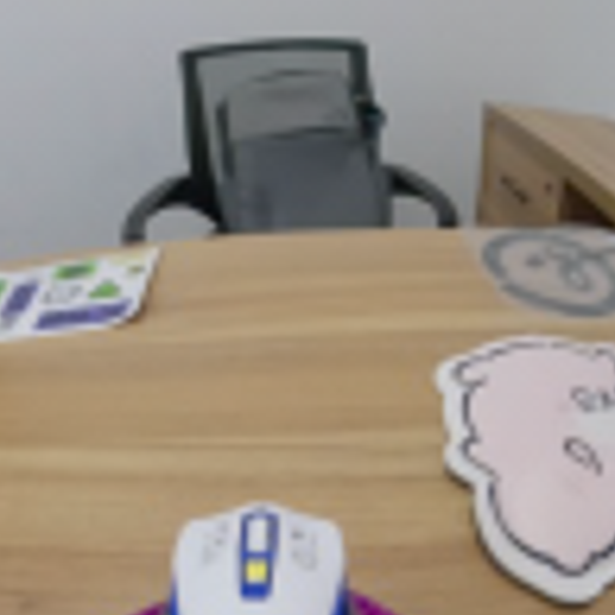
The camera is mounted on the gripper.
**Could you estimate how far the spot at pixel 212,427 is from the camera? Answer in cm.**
35.7 centimetres

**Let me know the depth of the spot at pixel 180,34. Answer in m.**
1.461 metres

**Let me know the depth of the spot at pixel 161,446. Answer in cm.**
34.3 centimetres

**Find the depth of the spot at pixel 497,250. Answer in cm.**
57.2 centimetres

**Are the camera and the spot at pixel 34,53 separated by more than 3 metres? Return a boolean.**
False

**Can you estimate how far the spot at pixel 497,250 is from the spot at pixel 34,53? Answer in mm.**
1519 millimetres

